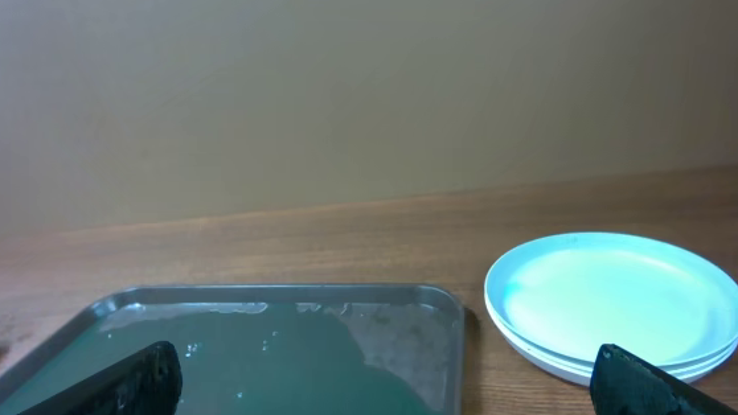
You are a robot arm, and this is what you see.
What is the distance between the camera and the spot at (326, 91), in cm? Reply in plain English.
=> About 57.7 centimetres.
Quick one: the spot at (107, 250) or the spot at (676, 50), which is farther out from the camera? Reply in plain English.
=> the spot at (107, 250)
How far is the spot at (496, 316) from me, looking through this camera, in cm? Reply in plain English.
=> Approximately 33.6 centimetres.
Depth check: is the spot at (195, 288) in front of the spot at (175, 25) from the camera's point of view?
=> Yep.
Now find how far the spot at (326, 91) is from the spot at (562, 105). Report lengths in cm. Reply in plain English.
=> Roughly 31.0 centimetres.
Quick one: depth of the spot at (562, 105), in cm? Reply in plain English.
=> I'd estimate 54.1 centimetres.
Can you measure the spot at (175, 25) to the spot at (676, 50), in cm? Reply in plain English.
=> Close to 62.5 centimetres.
